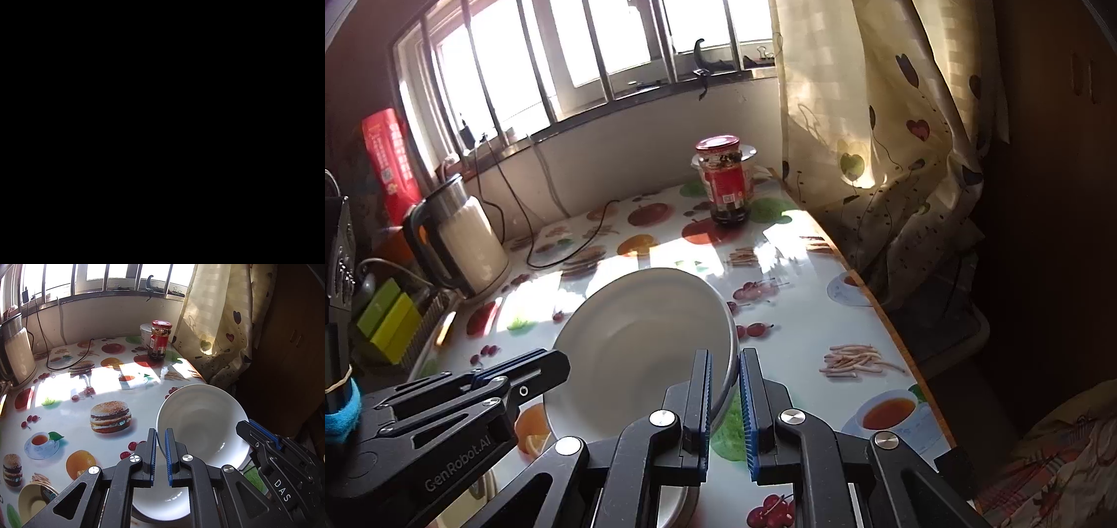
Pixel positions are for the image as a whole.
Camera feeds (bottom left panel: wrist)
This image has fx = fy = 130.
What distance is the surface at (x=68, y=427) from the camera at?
About 230 millimetres from the camera.
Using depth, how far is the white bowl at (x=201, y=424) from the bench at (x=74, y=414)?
roughly 270 millimetres
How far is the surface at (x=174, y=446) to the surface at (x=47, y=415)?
Straight line: 320 millimetres.
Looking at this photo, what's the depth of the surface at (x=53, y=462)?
170 millimetres or so.
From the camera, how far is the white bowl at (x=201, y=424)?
About 163 millimetres from the camera.
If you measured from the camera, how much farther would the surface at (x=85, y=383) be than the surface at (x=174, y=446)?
by 234 millimetres
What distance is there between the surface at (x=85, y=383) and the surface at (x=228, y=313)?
Roughly 663 millimetres in a straight line.
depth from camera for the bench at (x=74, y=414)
255 millimetres, roughly.
